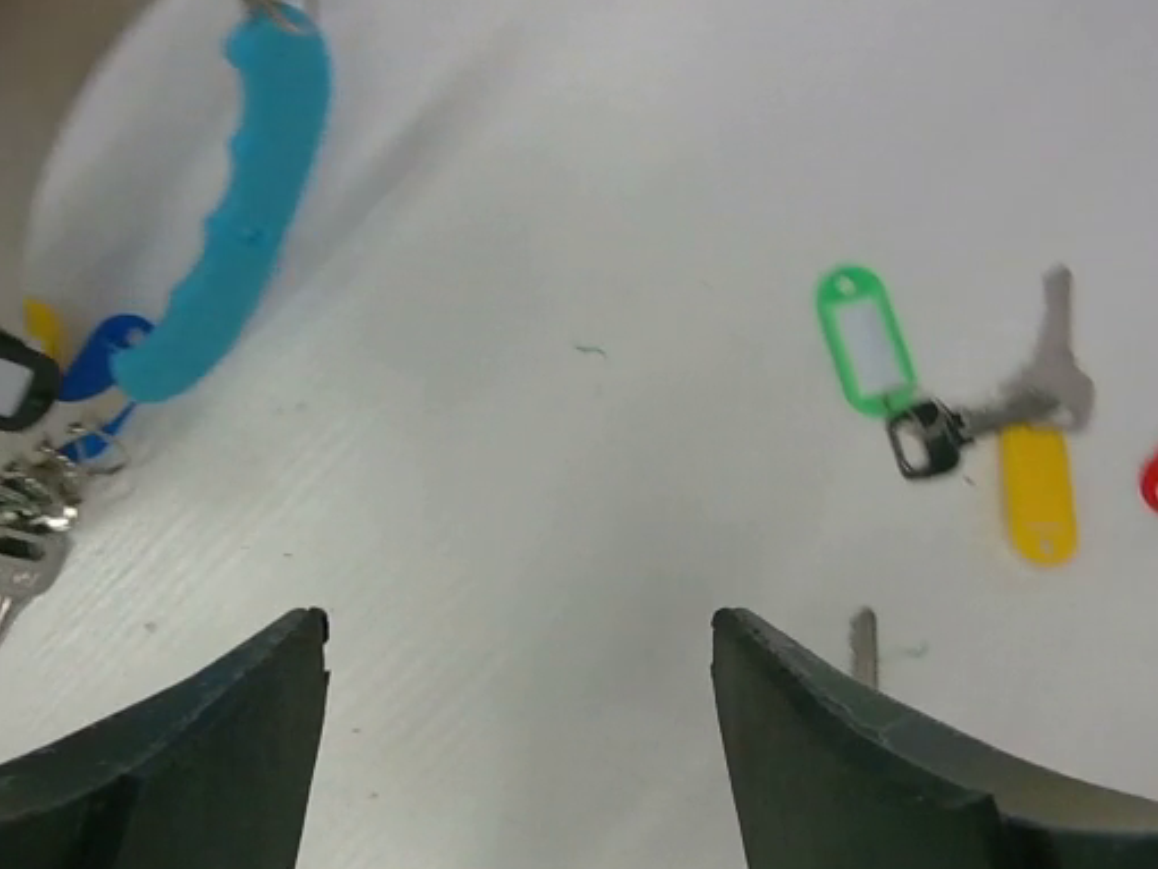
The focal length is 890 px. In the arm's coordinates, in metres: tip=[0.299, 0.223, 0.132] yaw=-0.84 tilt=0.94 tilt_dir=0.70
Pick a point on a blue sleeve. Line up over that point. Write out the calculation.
Blue sleeve: pixel (248, 205)
Going straight down, the gripper lands at: (506, 598)
Offset right in the picture ≈ -0.074 m
Offset up in the picture ≈ 0.112 m
Picture right, in the arm's axes = (cos(yaw), sin(yaw)) = (cos(-0.84), sin(-0.84)) = (0.667, -0.745)
Picture up, in the arm's axes = (-sin(yaw), cos(yaw)) = (0.745, 0.667)
Move = offset right × picture right + offset up × picture up = -0.074 × (0.667, -0.745) + 0.112 × (0.745, 0.667) = (0.034, 0.130) m
New position = tip + move = (0.299, 0.223) + (0.034, 0.130) = (0.333, 0.353) m
Length of the move = √(0.034² + 0.130²) = 0.134 m
Lined up to begin with (within 0.02 m)? 0.134 ≥ 0.02, so no
